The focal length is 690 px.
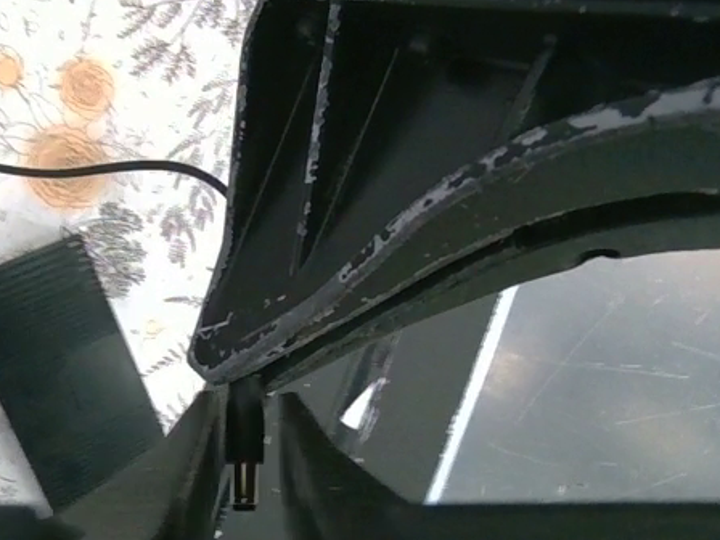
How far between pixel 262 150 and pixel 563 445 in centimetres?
38.6

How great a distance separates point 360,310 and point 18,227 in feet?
0.857

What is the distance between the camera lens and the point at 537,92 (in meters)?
0.094

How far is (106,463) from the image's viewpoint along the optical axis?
31.8 centimetres

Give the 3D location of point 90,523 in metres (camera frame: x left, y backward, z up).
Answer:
(0.029, -0.071, -0.028)

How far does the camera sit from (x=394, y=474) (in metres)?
0.411

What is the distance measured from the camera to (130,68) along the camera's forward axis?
34.5 cm

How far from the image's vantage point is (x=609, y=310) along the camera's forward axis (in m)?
0.481

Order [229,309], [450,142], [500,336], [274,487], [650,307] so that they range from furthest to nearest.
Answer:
1. [650,307]
2. [500,336]
3. [274,487]
4. [229,309]
5. [450,142]

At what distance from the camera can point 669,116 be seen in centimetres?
7.7

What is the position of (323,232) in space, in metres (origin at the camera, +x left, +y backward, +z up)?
(0.007, -0.127, 0.007)

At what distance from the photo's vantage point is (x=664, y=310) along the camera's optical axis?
0.502 m

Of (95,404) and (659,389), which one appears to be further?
(659,389)

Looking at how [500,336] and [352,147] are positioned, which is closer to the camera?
[352,147]

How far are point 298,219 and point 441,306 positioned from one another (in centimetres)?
3.1

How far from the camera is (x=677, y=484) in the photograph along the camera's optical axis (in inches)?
20.18

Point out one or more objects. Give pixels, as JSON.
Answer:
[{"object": "small black barrel plug", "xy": [245, 465]}]
